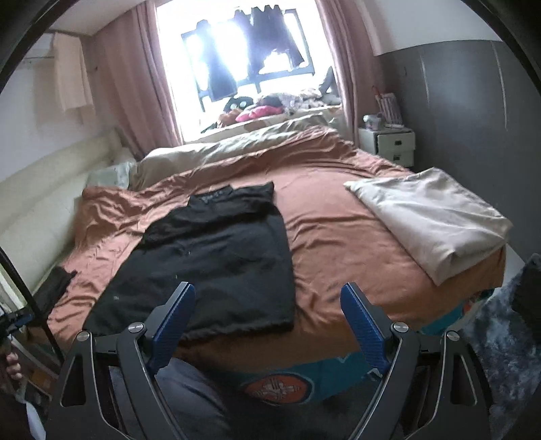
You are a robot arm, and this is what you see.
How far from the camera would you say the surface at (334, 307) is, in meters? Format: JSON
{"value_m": 0.296}
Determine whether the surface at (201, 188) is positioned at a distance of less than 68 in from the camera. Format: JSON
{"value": true}
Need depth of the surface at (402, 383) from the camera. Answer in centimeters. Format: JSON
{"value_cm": 4.4}
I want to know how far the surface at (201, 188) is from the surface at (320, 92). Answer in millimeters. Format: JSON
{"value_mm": 1625}
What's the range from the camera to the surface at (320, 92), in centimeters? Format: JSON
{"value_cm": 176.1}
